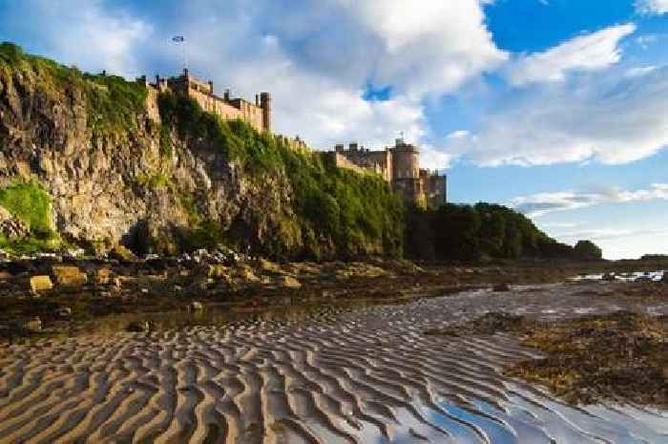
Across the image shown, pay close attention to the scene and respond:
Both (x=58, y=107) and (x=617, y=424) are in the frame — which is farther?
(x=58, y=107)

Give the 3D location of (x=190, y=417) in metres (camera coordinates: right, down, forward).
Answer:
(-1.44, 1.96, 5.91)

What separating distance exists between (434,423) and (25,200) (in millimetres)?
39142

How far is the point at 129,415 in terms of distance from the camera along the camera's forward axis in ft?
19.7

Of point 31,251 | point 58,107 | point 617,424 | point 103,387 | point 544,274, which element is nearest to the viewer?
point 617,424

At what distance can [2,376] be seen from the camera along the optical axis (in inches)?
334

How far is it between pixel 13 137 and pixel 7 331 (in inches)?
1189

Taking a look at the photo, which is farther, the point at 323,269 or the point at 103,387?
the point at 323,269

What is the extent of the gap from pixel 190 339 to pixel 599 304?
13813 millimetres

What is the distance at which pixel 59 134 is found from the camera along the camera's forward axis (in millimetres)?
43281

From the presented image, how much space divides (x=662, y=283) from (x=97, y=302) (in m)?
25.4

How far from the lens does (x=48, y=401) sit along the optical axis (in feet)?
22.1

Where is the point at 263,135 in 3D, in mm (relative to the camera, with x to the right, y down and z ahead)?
(-8213, -10168, 69062)

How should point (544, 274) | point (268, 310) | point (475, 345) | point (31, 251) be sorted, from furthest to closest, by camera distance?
point (544, 274) → point (31, 251) → point (268, 310) → point (475, 345)

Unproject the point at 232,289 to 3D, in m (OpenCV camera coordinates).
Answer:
(-4.72, 3.14, 27.38)

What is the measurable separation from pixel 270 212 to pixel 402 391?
180ft

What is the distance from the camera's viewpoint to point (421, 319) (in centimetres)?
1585

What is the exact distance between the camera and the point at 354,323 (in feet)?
50.3

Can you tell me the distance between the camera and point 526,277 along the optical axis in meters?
47.1

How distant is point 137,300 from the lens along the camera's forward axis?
22.7 metres

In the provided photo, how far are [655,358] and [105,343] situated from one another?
9984 millimetres

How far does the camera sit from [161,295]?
2481cm

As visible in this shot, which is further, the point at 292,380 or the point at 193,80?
the point at 193,80
